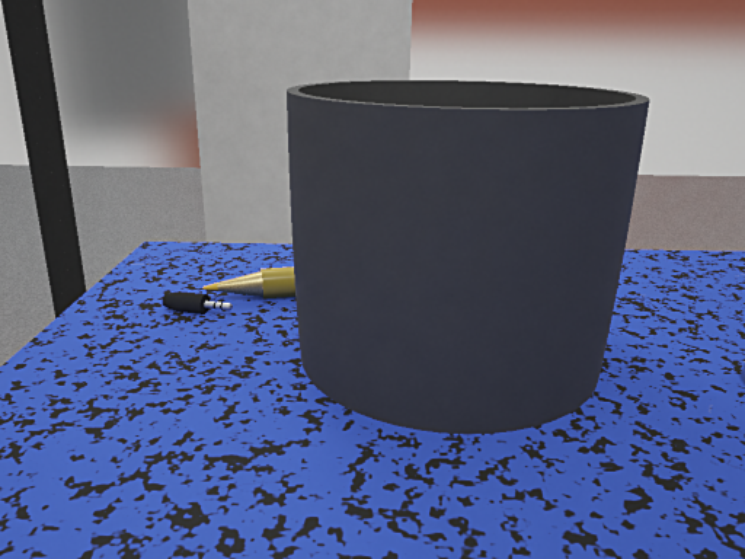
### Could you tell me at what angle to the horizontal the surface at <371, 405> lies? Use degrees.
87

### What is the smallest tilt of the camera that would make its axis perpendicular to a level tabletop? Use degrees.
69

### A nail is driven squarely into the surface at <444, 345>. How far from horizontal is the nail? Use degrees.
2

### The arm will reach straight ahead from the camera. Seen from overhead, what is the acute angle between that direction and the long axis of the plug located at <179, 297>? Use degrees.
77

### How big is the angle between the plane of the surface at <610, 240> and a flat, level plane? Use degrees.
89

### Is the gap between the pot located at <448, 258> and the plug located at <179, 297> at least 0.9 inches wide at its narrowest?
Yes.

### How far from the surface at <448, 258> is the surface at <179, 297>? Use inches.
6.5

